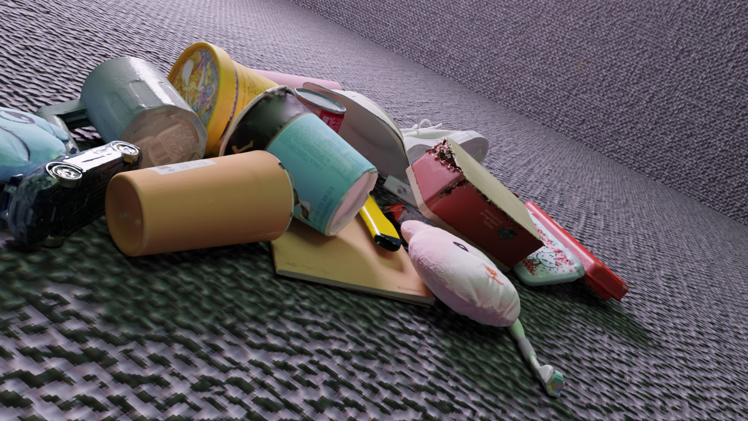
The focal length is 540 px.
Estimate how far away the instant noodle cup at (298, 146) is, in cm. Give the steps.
Edge pixels: (242, 110), (361, 208)
True size ≈ 14.6 cm
Apparent size = √((361 − 242)² + (208 − 110)²) = 154 px
Depth = focal length × true size ÷ apparent size = 540 × 14.6 ÷ 154 = 51.2 cm
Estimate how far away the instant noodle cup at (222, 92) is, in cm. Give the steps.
Edge pixels: (270, 80), (205, 156)
True size ≈ 10.8 cm
Apparent size = √((270 − 205)² + (156 − 80)²) = 100 px
Depth = focal length × true size ÷ apparent size = 540 × 10.8 ÷ 100 = 58.3 cm
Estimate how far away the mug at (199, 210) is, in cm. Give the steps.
Edge pixels: (105, 215), (293, 192)
True size ≈ 14.6 cm
Apparent size = √((293 − 105)² + (215 − 192)²) = 189 px
Depth = focal length × true size ÷ apparent size = 540 × 14.6 ÷ 189 = 41.7 cm
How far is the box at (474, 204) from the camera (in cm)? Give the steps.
Edge pixels: (418, 159), (527, 256)
True size ≈ 16.6 cm
Apparent size = √((527 − 418)² + (256 − 159)²) = 146 px
Depth = focal length × true size ÷ apparent size = 540 × 16.6 ÷ 146 = 61.4 cm
